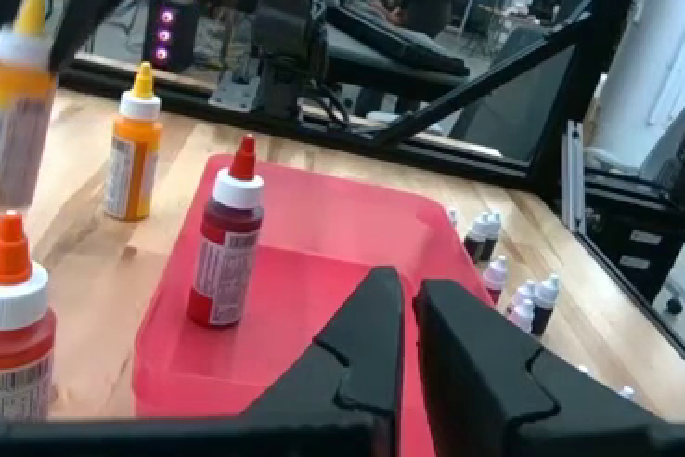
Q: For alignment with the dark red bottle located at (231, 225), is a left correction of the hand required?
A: Yep.
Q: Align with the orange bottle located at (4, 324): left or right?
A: Left.
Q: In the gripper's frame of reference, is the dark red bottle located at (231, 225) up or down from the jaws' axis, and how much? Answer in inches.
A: 3.4 inches down.
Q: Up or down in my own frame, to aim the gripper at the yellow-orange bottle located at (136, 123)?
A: Down.
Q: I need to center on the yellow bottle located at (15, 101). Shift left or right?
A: Left.
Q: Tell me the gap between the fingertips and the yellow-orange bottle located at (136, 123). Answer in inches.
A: 15.8 inches.
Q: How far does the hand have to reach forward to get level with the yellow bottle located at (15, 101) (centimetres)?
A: 21.1 centimetres.
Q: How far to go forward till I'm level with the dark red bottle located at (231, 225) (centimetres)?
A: 23.4 centimetres.
